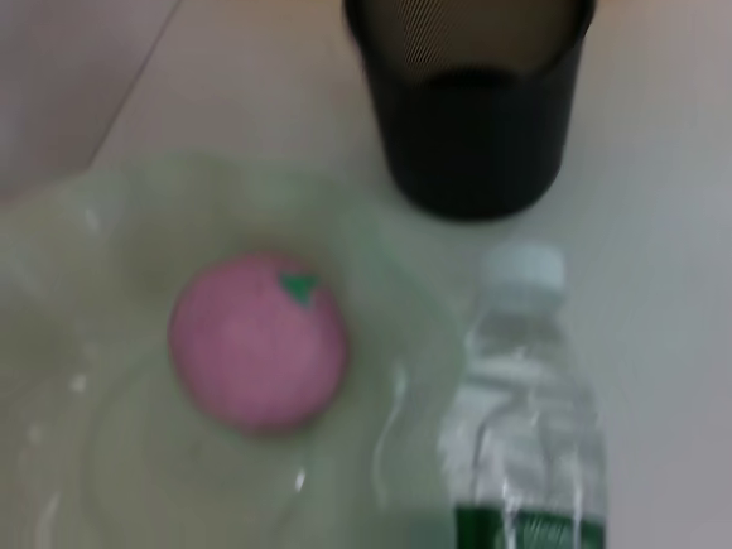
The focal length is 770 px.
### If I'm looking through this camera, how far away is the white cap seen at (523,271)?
The white cap seen at (523,271) sits about 27.6 centimeters away.

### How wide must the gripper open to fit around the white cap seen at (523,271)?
Maybe 3.0 centimeters.

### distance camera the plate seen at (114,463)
Around 30.6 centimeters.

